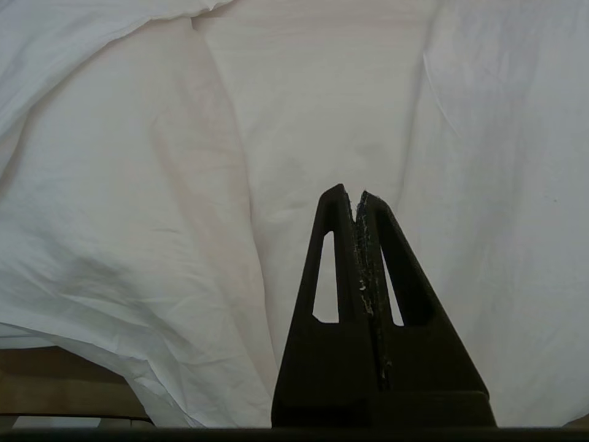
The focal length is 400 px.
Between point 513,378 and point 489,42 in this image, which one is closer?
point 513,378

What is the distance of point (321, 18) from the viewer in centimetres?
45.3

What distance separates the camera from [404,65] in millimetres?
330

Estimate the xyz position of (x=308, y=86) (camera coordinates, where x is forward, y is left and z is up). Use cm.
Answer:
(33.8, -1.3, 11.4)

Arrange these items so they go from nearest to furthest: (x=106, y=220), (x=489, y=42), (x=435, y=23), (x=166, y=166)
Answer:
(x=106, y=220) → (x=166, y=166) → (x=489, y=42) → (x=435, y=23)

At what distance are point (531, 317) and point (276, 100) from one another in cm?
25.7

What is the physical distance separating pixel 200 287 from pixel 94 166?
0.10 metres

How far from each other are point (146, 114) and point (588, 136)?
0.31 m

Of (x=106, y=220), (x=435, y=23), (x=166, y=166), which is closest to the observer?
(x=106, y=220)

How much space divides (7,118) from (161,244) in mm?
118

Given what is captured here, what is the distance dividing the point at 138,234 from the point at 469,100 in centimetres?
24.7

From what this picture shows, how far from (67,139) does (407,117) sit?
23.6 centimetres

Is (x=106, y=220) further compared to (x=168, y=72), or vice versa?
(x=168, y=72)

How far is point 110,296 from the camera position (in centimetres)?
24.3

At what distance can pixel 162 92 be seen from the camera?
30.0 centimetres

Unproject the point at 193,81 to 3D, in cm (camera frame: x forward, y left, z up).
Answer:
(35.2, 8.7, 12.1)

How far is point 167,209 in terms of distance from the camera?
0.844ft

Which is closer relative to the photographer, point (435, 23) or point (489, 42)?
point (489, 42)

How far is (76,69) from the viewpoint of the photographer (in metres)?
0.28

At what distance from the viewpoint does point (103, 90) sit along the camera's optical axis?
276mm

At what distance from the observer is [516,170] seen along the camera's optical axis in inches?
10.62

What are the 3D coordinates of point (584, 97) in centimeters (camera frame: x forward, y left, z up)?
(26.5, -20.7, 8.8)

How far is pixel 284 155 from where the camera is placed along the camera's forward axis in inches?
12.73
